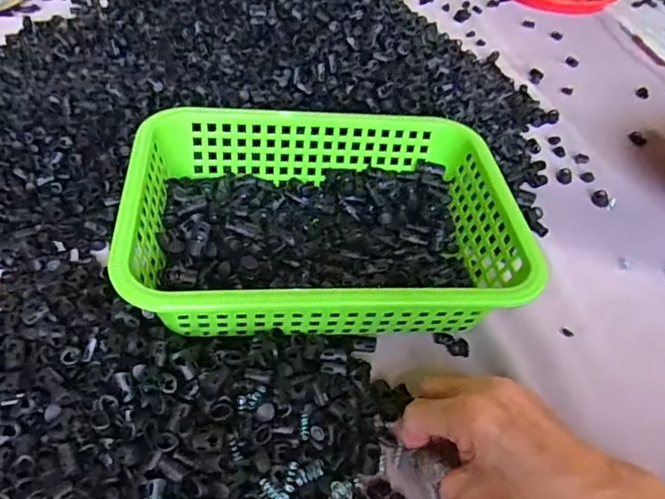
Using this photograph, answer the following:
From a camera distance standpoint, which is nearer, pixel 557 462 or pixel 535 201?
pixel 557 462

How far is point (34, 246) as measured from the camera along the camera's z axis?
468 mm

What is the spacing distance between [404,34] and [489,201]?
25.9cm

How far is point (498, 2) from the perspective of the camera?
4.088ft

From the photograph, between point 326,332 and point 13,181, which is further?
point 13,181

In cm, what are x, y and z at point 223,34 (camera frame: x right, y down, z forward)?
(-12.5, -24.5, 62.7)

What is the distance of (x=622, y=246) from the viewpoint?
576 mm

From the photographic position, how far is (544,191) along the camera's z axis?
2.055 feet

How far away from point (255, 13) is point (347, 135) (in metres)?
0.237

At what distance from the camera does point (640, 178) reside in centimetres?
67.5

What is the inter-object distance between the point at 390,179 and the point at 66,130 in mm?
326

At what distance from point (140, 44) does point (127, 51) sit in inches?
0.62

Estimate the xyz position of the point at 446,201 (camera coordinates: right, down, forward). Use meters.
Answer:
(0.106, -0.044, 0.515)

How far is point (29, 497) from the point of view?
0.314 metres

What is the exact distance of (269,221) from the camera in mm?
465

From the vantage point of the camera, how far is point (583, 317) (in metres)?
0.482

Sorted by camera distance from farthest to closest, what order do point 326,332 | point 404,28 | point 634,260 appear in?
point 404,28 > point 634,260 > point 326,332

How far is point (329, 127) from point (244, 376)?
252 millimetres

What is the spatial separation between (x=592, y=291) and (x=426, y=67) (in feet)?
0.954

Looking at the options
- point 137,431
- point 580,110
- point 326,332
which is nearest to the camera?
point 137,431

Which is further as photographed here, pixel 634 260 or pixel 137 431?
pixel 634 260

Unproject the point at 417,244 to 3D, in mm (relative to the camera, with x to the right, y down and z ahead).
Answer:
(74, -5, 483)

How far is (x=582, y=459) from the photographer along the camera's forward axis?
292 millimetres
